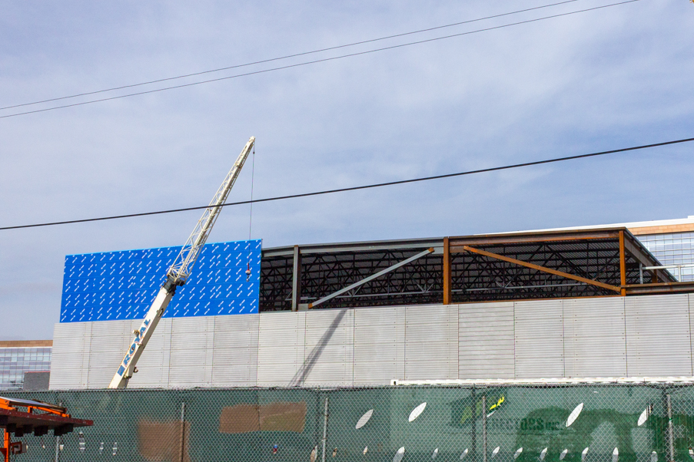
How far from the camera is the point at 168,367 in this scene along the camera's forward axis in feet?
132

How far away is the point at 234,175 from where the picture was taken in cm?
4216

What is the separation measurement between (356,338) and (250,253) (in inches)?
294

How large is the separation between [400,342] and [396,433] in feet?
71.1

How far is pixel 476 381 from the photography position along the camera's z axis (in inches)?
1144

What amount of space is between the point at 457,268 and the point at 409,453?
32.8 m

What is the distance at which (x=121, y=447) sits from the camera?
1600cm

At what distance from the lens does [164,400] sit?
15.7m

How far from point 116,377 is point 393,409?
28135 mm

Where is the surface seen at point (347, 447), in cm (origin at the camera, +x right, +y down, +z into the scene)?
(1, 361, 1388)

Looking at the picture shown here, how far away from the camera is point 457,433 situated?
512 inches

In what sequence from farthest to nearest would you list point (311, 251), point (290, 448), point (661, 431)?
point (311, 251) → point (290, 448) → point (661, 431)

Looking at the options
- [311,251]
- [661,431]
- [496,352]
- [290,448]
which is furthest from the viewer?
[311,251]

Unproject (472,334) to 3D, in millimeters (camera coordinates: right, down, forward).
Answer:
(5155, 4266, 33711)

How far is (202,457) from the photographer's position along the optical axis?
15.2m

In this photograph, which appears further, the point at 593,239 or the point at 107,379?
the point at 107,379

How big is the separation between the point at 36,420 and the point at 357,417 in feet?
16.1

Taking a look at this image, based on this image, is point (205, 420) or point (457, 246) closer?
point (205, 420)

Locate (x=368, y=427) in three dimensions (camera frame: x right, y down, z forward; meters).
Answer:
(0.37, 3.27, 13.79)

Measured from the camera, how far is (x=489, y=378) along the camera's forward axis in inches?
1280

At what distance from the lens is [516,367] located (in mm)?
32801

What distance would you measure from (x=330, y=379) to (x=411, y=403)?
906 inches
